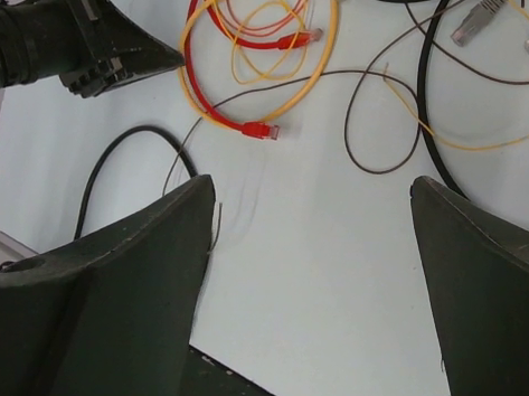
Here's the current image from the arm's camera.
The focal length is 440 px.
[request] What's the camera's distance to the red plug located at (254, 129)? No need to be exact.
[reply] 36 centimeters.
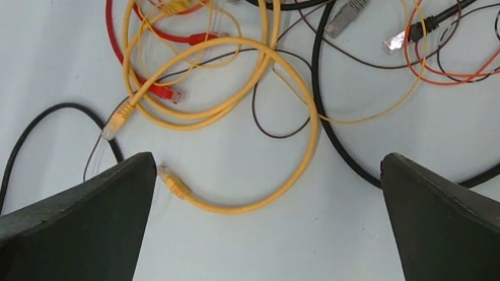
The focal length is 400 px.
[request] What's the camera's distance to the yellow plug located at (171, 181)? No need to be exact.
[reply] 37 centimeters.
